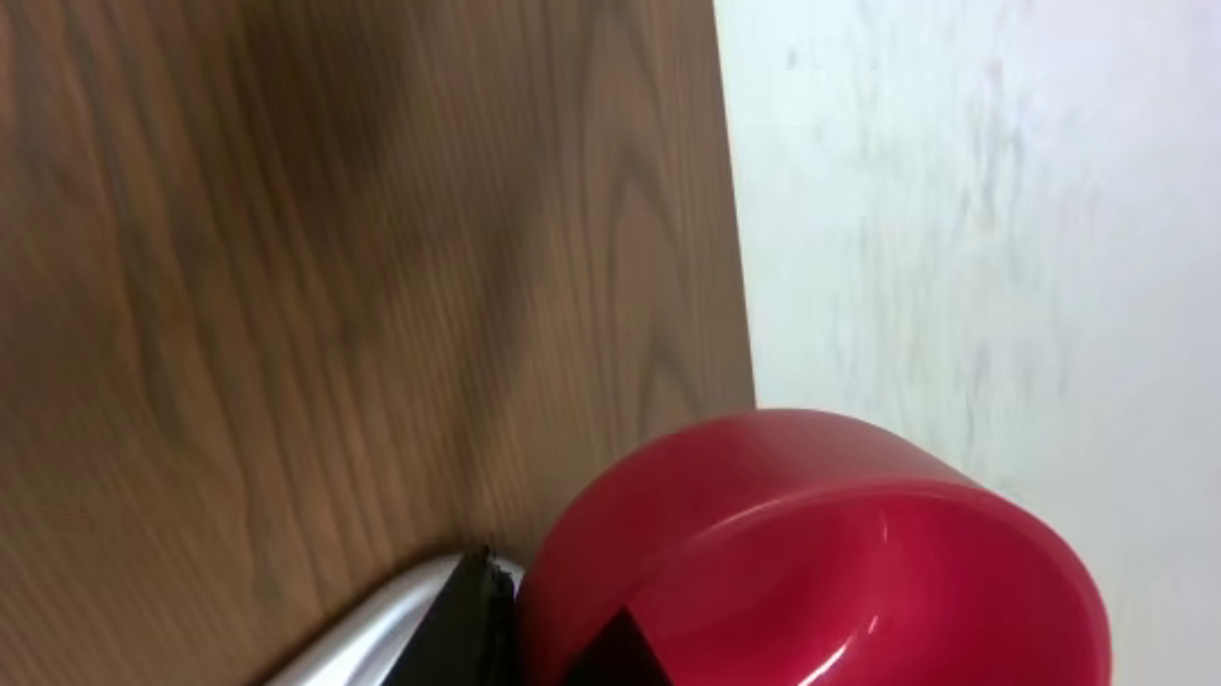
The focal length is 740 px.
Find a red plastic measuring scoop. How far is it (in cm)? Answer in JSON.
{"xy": [860, 605], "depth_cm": 10.1}
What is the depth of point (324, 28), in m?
0.247
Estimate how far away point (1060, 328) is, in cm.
37.3
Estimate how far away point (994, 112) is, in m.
0.347
